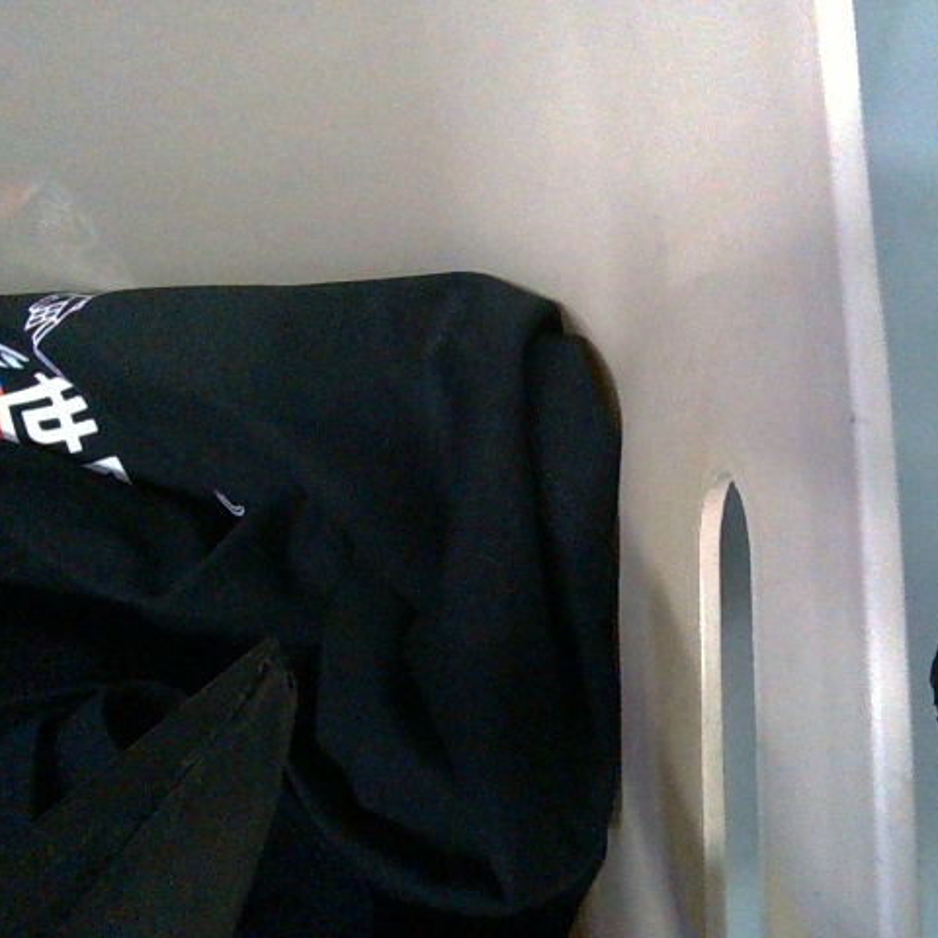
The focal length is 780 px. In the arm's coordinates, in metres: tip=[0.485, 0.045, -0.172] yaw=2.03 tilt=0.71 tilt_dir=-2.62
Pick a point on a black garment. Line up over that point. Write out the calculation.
Black garment: at (362, 473)
Going straight down, the gripper lands at: (580, 641)
Offset right in the picture ≈ -0.058 m
Offset up in the picture ≈ 0.042 m
Picture right, in the arm's axes = (cos(yaw), sin(yaw)) = (cos(2.03), sin(2.03)) = (-0.443, 0.896)
Picture up, in the arm's axes = (-sin(yaw), cos(yaw)) = (-0.896, -0.443)
Move = offset right × picture right + offset up × picture up = -0.058 × (-0.443, 0.896) + 0.042 × (-0.896, -0.443) = (-0.012, -0.071) m
Goal = tip + move = (0.485, 0.045) + (-0.012, -0.071) = (0.473, -0.026) m
Length of the move = √((-0.012)² + (-0.071)²) = 0.072 m
Lined up before moving (within 0.02 m)? 0.072 ≥ 0.02, so no
